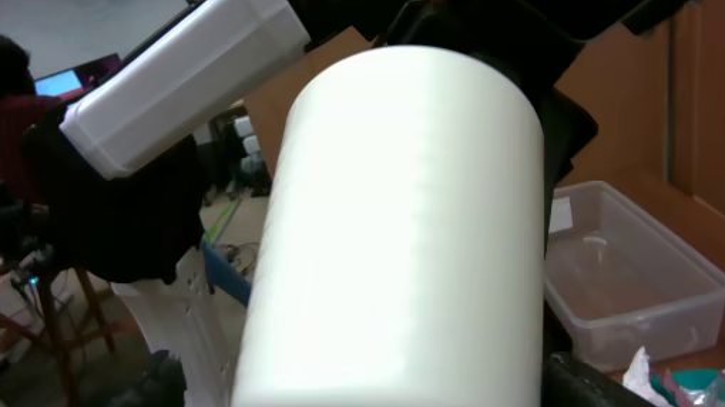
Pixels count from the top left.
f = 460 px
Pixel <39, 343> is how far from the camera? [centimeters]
~228.2cm
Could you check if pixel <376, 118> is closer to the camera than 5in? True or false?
true
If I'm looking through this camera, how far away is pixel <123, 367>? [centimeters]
~221.9cm
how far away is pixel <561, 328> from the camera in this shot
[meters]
~0.606m
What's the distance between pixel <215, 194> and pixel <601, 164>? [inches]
~116.0in
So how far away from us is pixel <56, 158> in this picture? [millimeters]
~309mm
